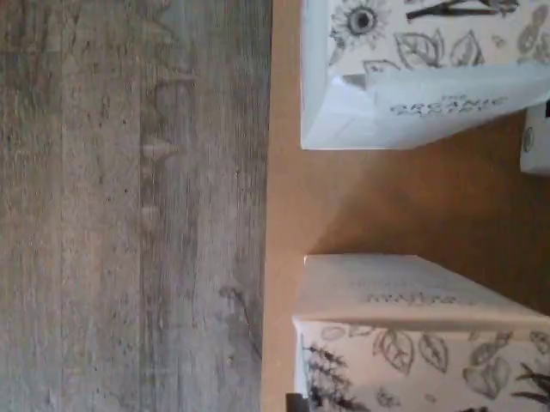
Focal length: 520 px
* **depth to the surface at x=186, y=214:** 37.5 centimeters
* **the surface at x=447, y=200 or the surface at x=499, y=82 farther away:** The surface at x=447, y=200
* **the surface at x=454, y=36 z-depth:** 11.5 centimeters
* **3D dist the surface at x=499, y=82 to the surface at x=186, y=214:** 28.1 centimeters
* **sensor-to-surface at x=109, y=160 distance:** 37.1 centimeters
